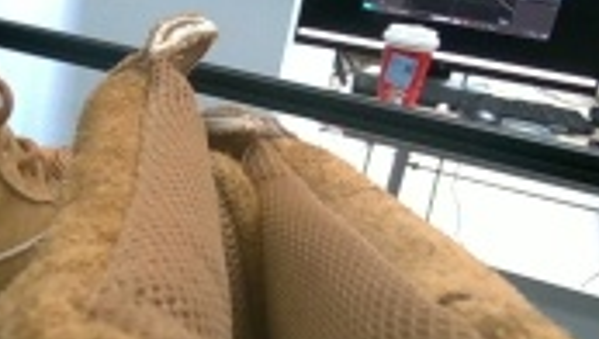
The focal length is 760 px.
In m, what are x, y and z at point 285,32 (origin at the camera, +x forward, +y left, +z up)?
(1.587, 0.036, 0.278)

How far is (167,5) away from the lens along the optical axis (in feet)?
5.27

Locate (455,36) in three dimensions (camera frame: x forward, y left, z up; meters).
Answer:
(1.568, -0.295, 0.258)

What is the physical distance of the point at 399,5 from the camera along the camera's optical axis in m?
1.56

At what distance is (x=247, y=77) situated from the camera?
104.1 centimetres

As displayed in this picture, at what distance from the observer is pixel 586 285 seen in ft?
5.82

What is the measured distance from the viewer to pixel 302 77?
5.273ft

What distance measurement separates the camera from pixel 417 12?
155.7cm

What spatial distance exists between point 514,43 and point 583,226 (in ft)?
1.56

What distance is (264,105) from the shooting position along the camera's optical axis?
1042 millimetres

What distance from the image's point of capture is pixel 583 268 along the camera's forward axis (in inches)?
70.66

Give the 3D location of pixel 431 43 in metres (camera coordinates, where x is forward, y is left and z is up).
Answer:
(1.250, -0.198, 0.196)

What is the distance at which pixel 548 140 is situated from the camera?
3.235ft
